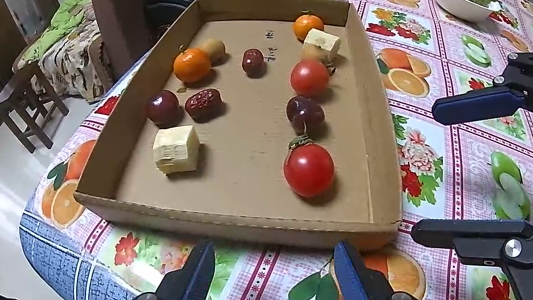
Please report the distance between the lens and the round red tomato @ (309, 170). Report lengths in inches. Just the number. 6.5
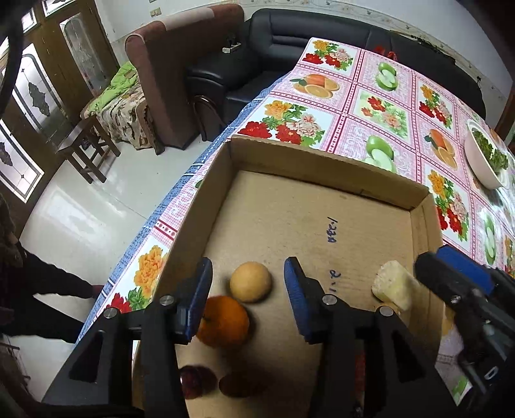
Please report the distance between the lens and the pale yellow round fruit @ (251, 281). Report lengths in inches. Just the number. 4.7
